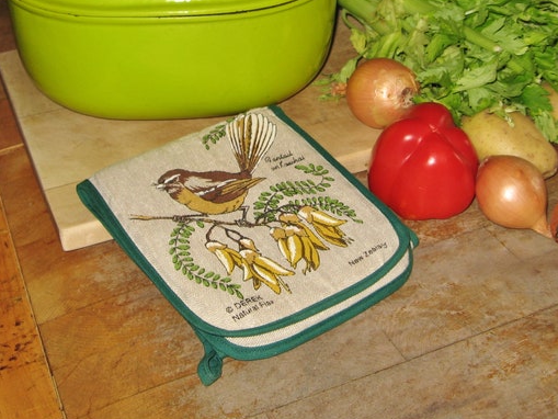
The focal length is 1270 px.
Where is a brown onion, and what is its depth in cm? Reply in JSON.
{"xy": [512, 193], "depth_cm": 96.3}
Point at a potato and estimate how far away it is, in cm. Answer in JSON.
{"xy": [511, 139], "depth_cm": 100.7}
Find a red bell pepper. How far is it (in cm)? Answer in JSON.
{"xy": [424, 166], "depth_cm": 97.0}
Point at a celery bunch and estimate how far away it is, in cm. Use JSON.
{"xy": [466, 18], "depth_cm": 107.4}
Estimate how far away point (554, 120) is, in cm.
104.8
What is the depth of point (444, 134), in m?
0.98
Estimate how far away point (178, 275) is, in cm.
89.7
